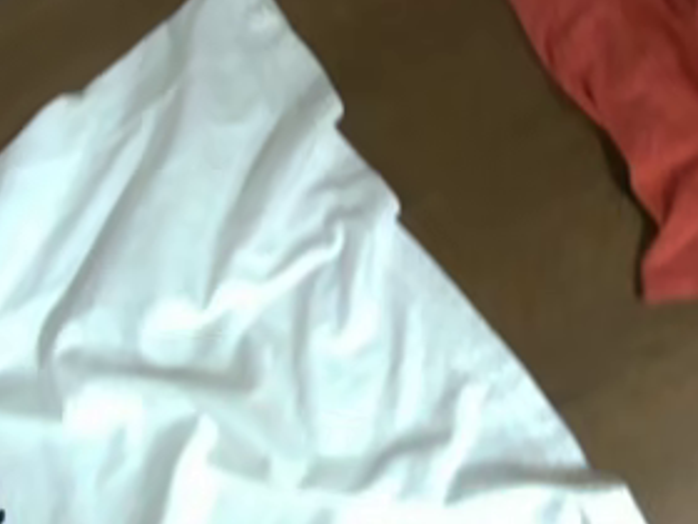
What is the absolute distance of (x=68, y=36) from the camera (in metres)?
0.538

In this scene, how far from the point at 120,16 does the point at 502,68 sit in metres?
0.254

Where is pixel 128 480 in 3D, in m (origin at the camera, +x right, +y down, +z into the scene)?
(-0.127, 0.126, 0.479)

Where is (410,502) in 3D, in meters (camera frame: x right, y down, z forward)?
(0.034, 0.132, 0.454)

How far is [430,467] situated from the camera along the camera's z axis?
45.5cm

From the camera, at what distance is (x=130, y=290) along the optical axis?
497 millimetres

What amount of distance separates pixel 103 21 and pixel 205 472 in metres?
0.299

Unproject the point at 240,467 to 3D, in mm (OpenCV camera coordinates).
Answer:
(-61, 117, 471)

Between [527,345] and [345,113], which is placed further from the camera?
[345,113]

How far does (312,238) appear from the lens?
19.10 inches

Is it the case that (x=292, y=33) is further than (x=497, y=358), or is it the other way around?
(x=292, y=33)

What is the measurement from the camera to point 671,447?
0.438 metres

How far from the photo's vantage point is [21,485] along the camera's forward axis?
19.23 inches

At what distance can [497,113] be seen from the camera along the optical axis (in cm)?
48.3

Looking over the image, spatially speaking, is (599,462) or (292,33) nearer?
(599,462)

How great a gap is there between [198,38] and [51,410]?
0.807ft

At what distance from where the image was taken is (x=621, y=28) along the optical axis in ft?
1.537

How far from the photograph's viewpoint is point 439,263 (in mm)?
474

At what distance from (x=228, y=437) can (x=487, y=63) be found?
27.1cm

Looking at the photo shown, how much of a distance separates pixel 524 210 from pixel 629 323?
0.086 metres

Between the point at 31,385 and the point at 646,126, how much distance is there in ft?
1.299
